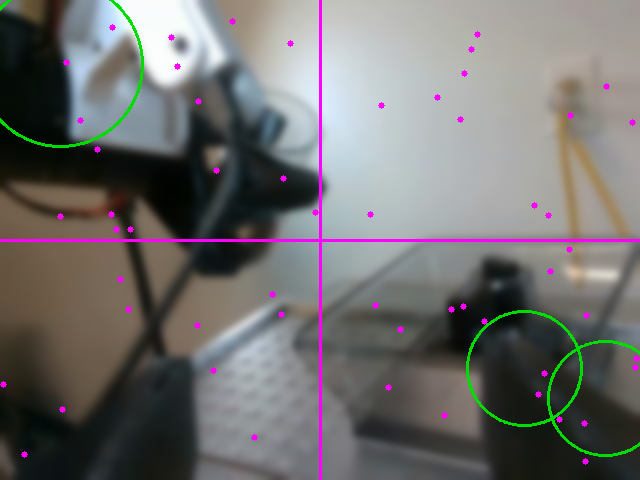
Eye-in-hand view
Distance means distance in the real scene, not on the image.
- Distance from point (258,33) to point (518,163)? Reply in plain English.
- roughly 0.623 metres
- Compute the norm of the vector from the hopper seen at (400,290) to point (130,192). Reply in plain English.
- Roughly 0.171 metres.
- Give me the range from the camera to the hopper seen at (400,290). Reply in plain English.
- It's roughly 0.377 metres from the lens.
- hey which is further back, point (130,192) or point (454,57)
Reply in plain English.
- point (454,57)
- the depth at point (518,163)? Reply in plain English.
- Approximately 1.079 metres.
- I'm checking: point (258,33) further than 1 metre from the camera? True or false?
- true
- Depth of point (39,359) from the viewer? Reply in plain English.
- Its depth is about 2.391 metres.
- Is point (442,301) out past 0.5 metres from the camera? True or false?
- false
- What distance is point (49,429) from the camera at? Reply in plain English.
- Somewhere near 2.650 metres.
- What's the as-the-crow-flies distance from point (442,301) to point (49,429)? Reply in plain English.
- That's roughly 2.680 metres.
